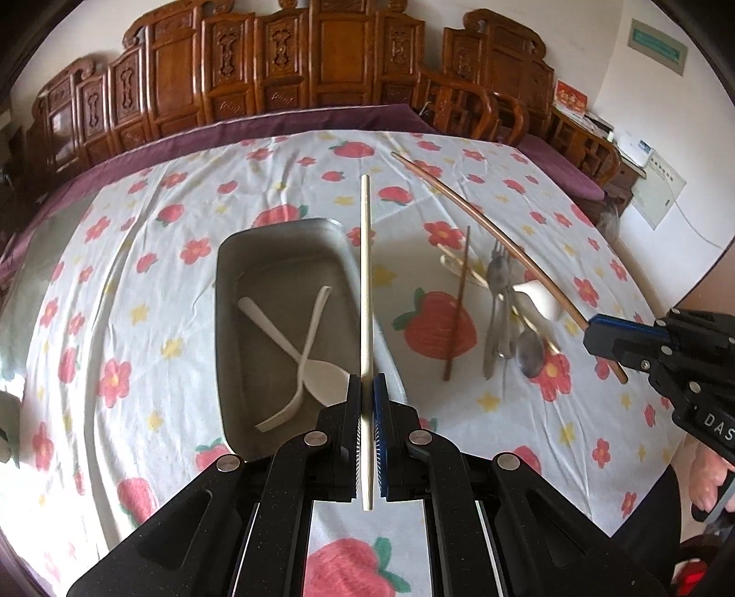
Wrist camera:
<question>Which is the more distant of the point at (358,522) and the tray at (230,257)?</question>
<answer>The tray at (230,257).</answer>
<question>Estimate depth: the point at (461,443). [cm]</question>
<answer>21.2 cm.</answer>
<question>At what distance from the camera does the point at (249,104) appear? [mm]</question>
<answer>836 mm.</answer>
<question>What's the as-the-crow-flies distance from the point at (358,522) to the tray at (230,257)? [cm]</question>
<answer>25.8 cm.</answer>
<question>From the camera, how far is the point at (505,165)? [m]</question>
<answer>0.525 m.</answer>
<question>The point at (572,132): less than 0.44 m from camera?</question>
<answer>No.</answer>
